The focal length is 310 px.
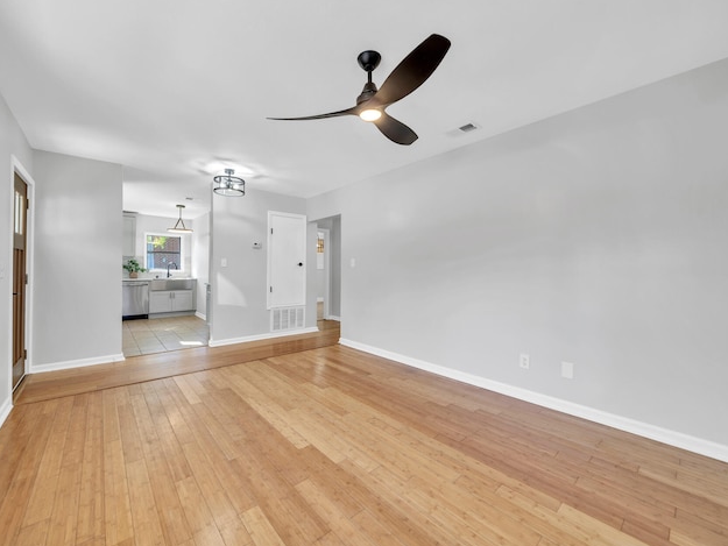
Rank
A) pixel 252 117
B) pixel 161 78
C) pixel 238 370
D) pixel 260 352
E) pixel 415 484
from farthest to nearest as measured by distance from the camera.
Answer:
pixel 260 352 > pixel 238 370 > pixel 252 117 > pixel 161 78 > pixel 415 484

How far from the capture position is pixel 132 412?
252 cm

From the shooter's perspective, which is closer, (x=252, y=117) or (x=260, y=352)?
(x=252, y=117)

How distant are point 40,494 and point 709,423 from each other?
13.0ft

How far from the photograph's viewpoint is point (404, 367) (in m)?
3.78

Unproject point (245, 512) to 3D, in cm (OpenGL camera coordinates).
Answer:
(-58, -117, -152)

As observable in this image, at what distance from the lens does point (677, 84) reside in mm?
2137

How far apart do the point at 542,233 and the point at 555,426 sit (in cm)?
157

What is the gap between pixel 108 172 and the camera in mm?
3825

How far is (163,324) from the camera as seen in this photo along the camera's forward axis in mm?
6273

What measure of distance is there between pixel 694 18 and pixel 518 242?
5.46 ft

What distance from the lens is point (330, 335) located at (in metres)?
5.44

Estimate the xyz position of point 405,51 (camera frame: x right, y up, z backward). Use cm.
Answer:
(25, 132, -187)

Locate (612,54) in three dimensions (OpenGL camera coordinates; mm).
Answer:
(1521, 1343, -1925)

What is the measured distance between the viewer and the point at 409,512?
1.54 meters

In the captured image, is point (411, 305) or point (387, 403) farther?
point (411, 305)

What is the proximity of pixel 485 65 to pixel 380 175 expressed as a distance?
7.61 feet

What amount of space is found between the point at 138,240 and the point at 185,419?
6462 millimetres

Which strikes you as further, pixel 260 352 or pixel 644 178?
pixel 260 352

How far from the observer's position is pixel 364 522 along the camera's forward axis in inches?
58.1

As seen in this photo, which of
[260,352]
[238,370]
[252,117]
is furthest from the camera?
[260,352]

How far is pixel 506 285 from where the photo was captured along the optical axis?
9.77 feet

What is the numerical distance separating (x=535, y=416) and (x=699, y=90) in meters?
2.55
